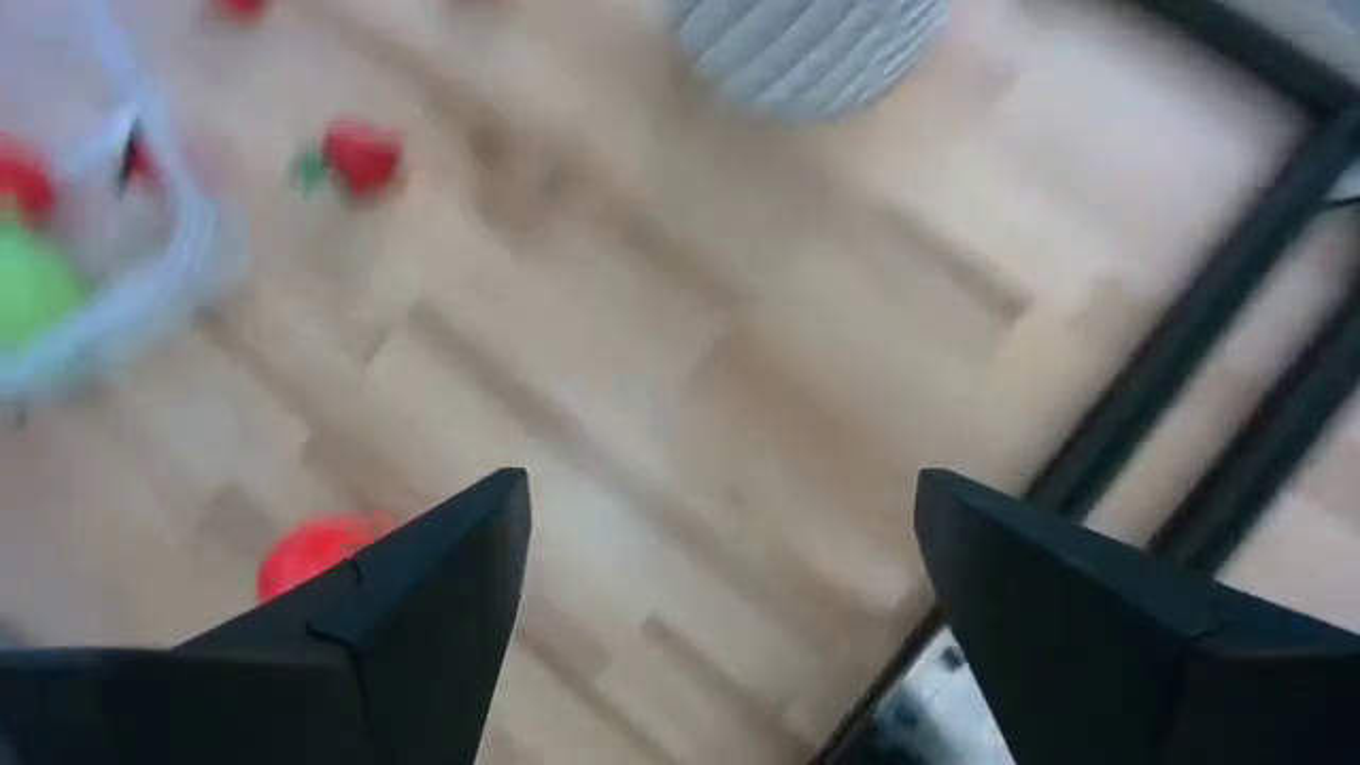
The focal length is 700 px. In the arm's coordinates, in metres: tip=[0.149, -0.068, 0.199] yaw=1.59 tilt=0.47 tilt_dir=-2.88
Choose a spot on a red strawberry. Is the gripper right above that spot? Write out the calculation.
Red strawberry: pixel (39, 200)
Going straight down, the gripper lands at: (755, 463)
Offset right in the image ~ -0.367 m
Offset up in the image ~ 0.134 m
Image right, in the arm's axes = (cos(yaw), sin(yaw)) = (cos(1.59), sin(1.59)) = (-0.019, 1.000)
Image up, in the arm's axes = (-sin(yaw), cos(yaw)) = (-1.000, -0.019)
Move = offset right * image right + offset up * image up = -0.367 * (-0.019, 1.000) + 0.134 * (-1.000, -0.019) = (-0.127, -0.370) m
Target = tip + move = (0.149, -0.068) + (-0.127, -0.370) = (0.022, -0.438) m
Length of the move = sqrt((-0.127)**2 + (-0.370)**2) = 0.391 m
Lined up (within 0.02 m)? 0.391 >= 0.02, so no
